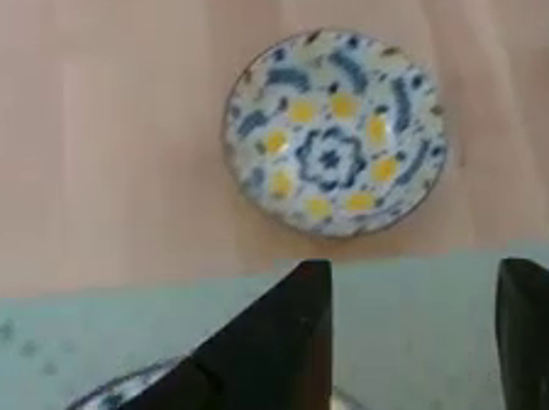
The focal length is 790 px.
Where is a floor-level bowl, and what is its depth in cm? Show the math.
Pixel: (335, 133)
Opposite edges: (225, 133), (447, 133)
Size in pixels = 447 − 225 = 222 px
Actual size ≈ 12.2 cm
Distance from the camera = focal length × actual size / size in pixels = 790 × 12.2 / 222 = 43.4 cm
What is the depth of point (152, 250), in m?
0.458
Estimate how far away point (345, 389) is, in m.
0.303
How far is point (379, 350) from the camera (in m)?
0.309
